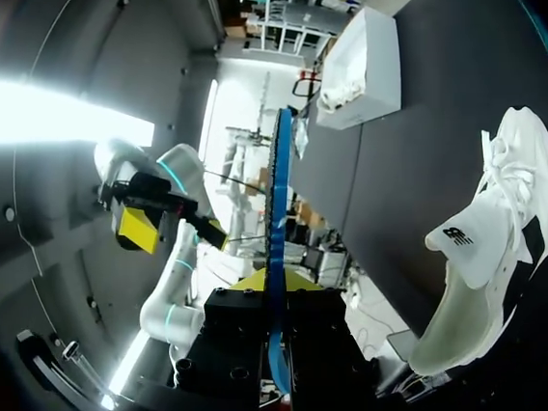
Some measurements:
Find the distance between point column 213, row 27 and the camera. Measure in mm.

Estimated at 3271 millimeters.

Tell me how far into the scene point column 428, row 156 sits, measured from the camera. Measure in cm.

About 27.6 centimeters from the camera.

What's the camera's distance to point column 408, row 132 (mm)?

The depth is 332 millimeters.

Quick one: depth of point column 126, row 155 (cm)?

I'd say 24.7 centimeters.

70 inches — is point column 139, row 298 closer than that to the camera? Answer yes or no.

No

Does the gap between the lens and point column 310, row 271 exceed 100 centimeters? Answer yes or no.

Yes

